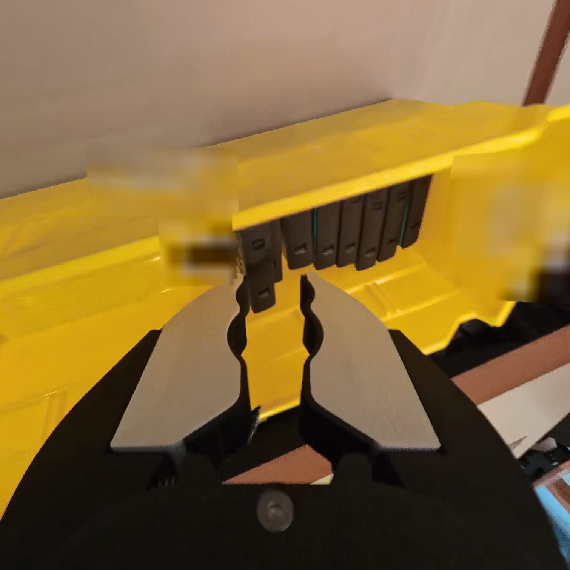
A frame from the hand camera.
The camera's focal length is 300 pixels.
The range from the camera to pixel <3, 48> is 114 millimetres.
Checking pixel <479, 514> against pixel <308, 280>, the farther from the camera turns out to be pixel <308, 280>.
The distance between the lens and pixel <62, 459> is 57 millimetres.
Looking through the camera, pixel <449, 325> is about 166 millimetres away.
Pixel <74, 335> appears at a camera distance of 179 millimetres.
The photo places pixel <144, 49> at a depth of 129 millimetres.
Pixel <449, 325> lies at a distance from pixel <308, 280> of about 96 millimetres.
